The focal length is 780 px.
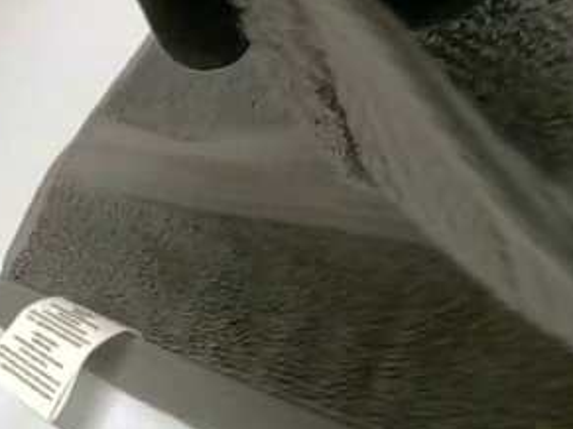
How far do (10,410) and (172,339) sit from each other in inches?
3.38

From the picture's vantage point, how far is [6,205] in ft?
1.251

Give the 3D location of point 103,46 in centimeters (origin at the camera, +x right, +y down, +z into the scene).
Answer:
(-9.8, -9.0, 40.1)

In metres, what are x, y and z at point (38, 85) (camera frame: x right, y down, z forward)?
(-0.141, -0.073, 0.426)

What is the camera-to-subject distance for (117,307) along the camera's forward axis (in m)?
0.291

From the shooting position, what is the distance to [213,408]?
24.3 cm

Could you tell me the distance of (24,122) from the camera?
0.414 meters

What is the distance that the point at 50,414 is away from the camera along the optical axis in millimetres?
282

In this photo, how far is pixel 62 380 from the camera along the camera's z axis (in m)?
0.280

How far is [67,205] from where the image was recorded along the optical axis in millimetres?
343

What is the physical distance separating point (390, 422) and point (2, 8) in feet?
1.438

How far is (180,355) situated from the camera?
262 mm

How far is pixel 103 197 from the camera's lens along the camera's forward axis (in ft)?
1.080

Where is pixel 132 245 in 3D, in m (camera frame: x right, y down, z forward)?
(-0.060, 0.012, 0.302)
